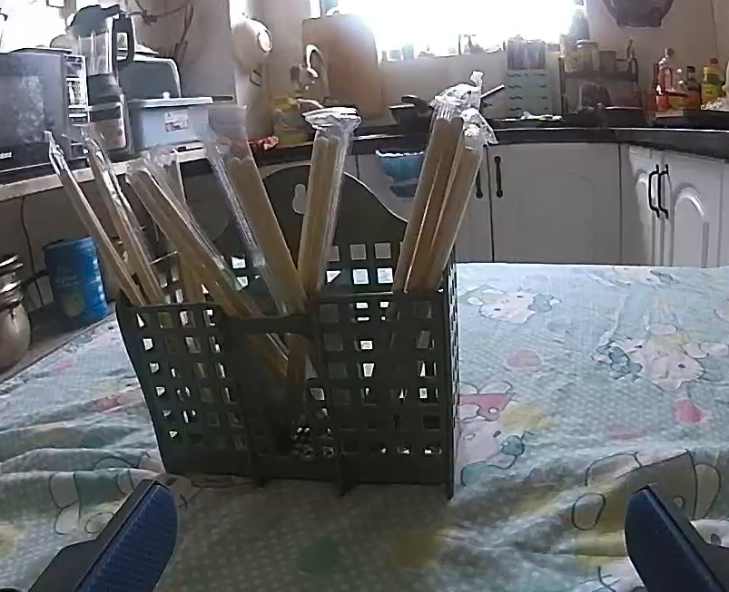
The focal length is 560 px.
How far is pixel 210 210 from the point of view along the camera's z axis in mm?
1888

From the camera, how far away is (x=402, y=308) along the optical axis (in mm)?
250

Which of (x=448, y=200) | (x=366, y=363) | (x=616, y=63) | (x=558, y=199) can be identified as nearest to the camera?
(x=448, y=200)

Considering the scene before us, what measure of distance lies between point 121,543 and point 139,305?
0.717ft

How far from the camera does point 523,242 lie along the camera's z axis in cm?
169.5

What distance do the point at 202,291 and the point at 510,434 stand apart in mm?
187

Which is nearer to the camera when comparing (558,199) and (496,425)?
(496,425)

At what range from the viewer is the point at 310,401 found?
0.906ft

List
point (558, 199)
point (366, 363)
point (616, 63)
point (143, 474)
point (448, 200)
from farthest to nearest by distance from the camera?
point (616, 63), point (558, 199), point (143, 474), point (366, 363), point (448, 200)

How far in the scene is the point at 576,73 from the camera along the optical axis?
192.2 centimetres

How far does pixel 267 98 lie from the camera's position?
7.387 feet

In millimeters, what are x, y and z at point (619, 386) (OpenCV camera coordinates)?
(174, 60, 349)

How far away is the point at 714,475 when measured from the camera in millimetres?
226

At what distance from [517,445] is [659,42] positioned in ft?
7.13

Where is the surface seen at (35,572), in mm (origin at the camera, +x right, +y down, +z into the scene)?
(-170, 135, 220)

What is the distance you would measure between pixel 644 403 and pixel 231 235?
282 millimetres

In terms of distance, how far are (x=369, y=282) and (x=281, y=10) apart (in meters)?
2.26

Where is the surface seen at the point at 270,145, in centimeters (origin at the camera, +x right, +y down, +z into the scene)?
(-32.2, -51.1, 182.6)

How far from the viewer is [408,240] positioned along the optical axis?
23.7 cm

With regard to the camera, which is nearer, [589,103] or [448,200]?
[448,200]

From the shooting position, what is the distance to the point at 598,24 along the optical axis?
189.9cm

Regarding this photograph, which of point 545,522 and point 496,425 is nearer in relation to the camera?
point 545,522

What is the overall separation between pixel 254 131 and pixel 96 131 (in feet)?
3.22
